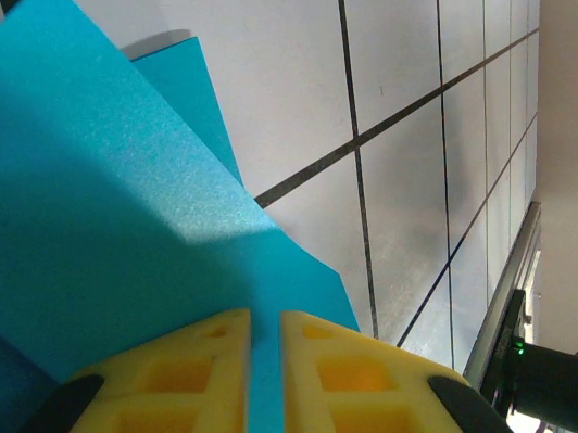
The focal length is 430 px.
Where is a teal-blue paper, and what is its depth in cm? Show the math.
Pixel: (75, 215)
Edges: (16, 347), (213, 156)
Size in the image = sqrt((213 - 16)^2 + (347 - 156)^2) = 274 px
Real size: about 4.4 cm
Depth = focal length * real size / size in the image = 430 * 4.4 / 274 = 6.9 cm
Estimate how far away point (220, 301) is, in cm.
8.4
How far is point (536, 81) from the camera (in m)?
0.508
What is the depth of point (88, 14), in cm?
7.1
